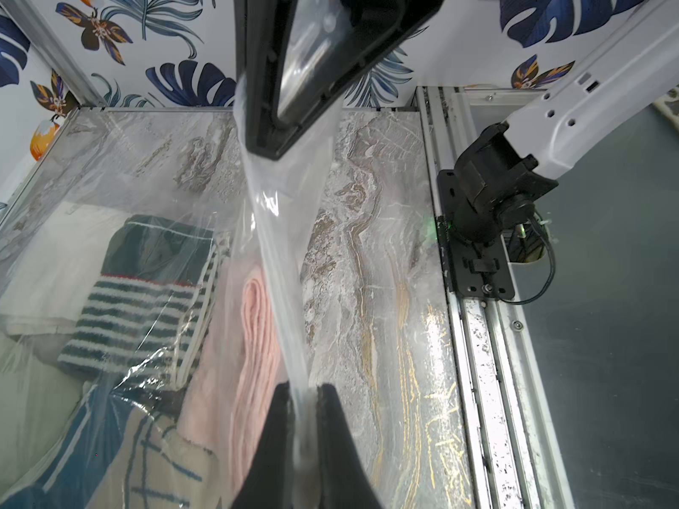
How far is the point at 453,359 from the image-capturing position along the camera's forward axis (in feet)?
1.198

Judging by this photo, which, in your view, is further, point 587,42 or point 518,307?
point 587,42

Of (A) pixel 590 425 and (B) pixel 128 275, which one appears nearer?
(A) pixel 590 425

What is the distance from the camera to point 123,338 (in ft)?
1.137

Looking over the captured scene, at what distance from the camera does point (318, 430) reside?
3.14 inches

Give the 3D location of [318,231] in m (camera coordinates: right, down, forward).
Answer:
(-0.034, -0.034, 0.428)

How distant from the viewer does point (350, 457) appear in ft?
0.219

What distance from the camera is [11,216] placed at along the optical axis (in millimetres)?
420

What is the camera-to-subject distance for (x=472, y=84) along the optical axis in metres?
0.575

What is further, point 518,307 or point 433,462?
point 518,307

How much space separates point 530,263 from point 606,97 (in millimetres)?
224

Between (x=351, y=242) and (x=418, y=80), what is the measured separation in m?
0.365

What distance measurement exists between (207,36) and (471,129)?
51.3 cm

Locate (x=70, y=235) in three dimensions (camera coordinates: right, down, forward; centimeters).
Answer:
(-42.9, -2.8, 40.7)

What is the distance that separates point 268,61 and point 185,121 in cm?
55.7

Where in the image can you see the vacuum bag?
(278,206)

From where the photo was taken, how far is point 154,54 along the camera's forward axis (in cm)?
52.1

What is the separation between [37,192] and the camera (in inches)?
17.40
